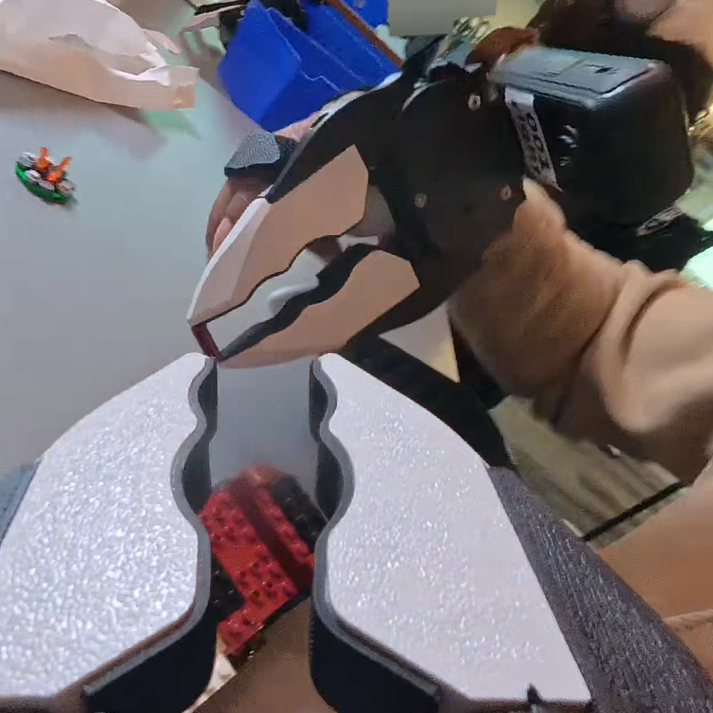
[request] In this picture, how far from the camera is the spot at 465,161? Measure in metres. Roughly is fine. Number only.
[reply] 0.27
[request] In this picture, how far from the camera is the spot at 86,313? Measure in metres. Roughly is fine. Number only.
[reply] 0.28
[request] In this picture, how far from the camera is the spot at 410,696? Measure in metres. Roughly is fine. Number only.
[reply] 0.06
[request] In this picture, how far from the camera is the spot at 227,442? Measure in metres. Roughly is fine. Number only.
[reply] 0.29
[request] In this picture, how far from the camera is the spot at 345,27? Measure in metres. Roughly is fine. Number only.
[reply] 1.39
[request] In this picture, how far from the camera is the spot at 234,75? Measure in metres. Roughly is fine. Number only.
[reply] 0.82
